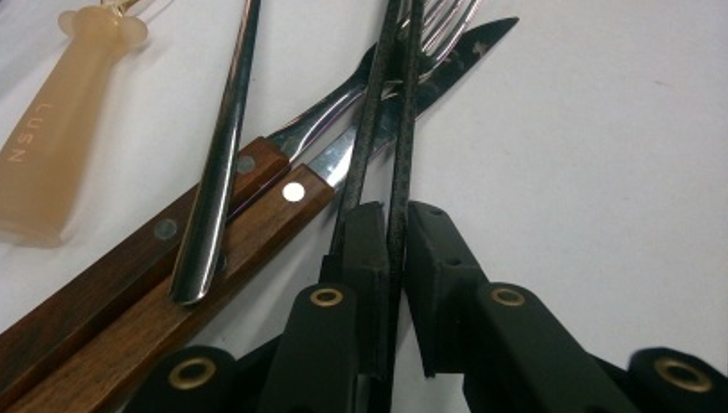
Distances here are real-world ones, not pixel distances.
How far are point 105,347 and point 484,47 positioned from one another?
151 mm

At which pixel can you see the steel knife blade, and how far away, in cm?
[466,54], 14.4 cm

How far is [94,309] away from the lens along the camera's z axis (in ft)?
0.292

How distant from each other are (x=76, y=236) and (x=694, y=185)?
0.636ft

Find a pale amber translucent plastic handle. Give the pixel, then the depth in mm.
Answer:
[54,142], 103 mm

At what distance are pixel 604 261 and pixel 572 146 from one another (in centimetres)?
4.0

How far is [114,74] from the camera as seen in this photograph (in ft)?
0.424

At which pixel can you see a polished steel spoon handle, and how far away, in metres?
(221, 146), 0.111 metres

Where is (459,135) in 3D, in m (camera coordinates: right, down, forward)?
(0.032, -0.024, 0.132)

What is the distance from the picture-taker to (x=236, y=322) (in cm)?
10.1

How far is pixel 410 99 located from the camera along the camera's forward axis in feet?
0.418

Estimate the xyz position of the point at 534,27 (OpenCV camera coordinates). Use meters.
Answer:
(0.068, -0.071, 0.156)

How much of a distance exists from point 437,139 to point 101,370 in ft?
0.363

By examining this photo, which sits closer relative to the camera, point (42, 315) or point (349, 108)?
point (42, 315)

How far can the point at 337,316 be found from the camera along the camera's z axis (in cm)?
6.4

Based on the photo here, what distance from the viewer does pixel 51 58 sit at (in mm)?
131

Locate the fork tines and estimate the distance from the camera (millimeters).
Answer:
(448,18), 151 millimeters

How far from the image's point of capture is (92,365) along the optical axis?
0.083 m

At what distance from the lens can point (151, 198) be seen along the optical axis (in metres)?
0.113

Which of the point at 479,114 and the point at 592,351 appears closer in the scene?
the point at 592,351

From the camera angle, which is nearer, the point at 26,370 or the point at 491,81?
the point at 26,370
